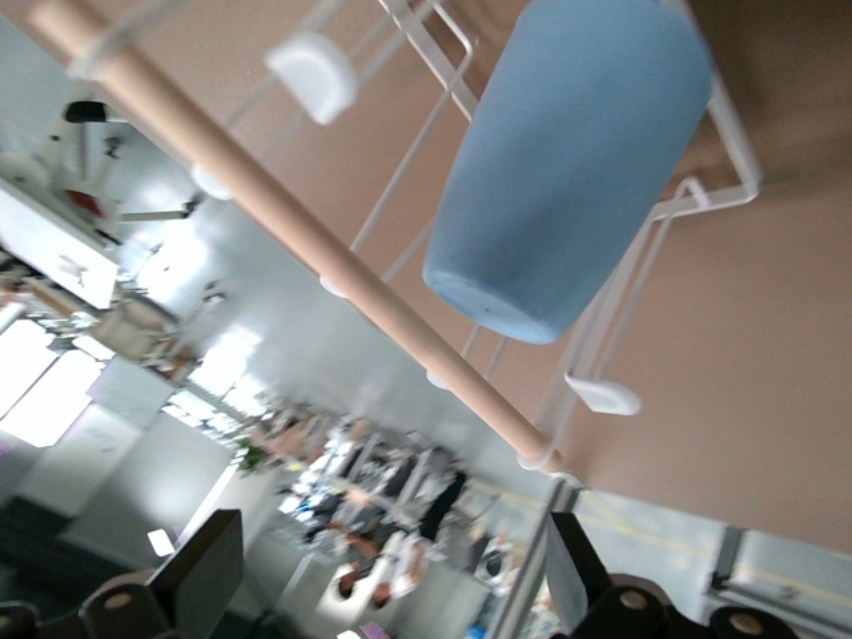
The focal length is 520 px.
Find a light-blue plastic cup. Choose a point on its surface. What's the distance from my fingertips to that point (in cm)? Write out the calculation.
Where the fingertips would meet: at (397, 520), depth ≈ 16.4 cm
Light-blue plastic cup: at (565, 160), depth ≈ 16.3 cm
Ahead = object depth − fingertip depth = 16.3 − 16.4 = -0.1 cm
Right of the fingertips ≈ 5.3 cm
Down from the fingertips ≈ -11.5 cm
Distance = √(ahead² + right² + down²) = √((-0.1)² + 5.3² + (-11.5)²) = 12.7 cm
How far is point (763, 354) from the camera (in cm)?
37.3
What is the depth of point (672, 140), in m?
0.180
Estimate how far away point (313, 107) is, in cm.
13.5
